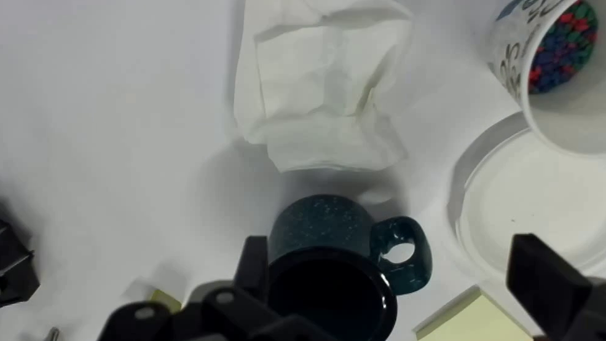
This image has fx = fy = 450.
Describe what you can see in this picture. A dark speckled mug lies on a white surface near a white napkin, a white cup with small colorful pieces inside, a round white plate or lid, and some yellow and black items, with black gripper fingers at the bottom edge.
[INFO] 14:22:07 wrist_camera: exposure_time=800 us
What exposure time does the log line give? 800 us
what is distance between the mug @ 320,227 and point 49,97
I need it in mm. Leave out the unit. 232
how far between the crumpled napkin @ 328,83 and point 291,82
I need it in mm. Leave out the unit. 27
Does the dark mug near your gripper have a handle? Yes, the dark mug has a handle.
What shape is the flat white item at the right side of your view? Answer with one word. Round
